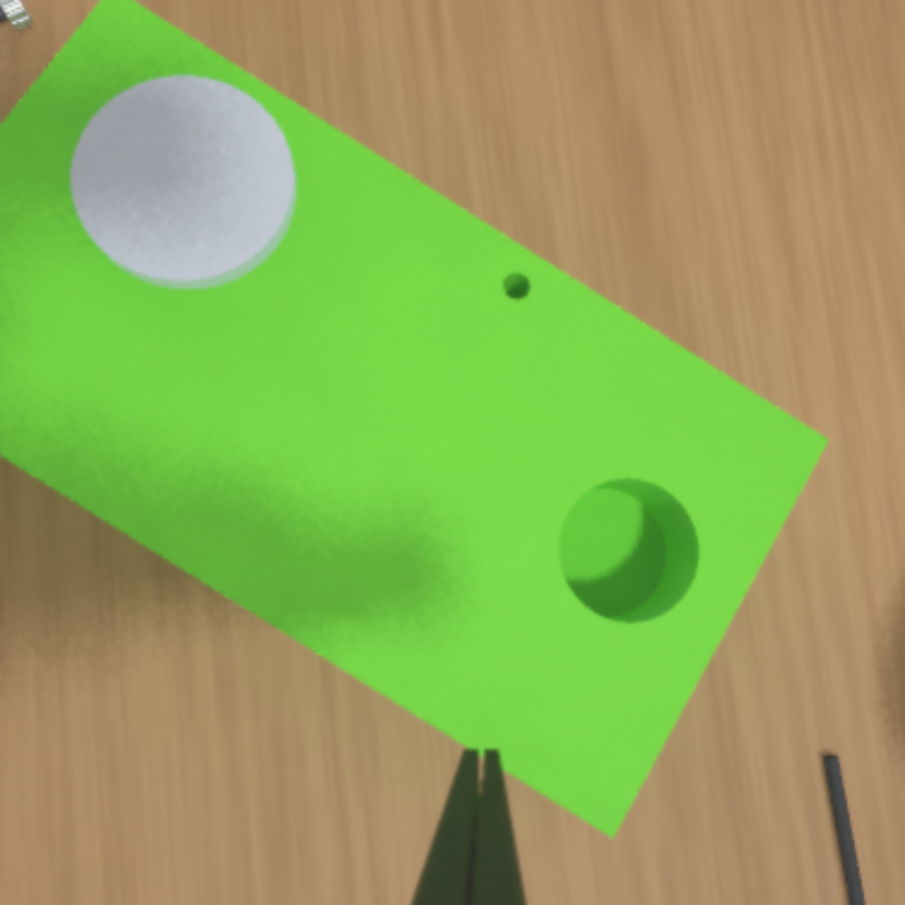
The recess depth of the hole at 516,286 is 13 mm.
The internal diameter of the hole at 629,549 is 35 mm.
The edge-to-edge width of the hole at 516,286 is 7 mm.
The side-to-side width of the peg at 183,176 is 51 mm.
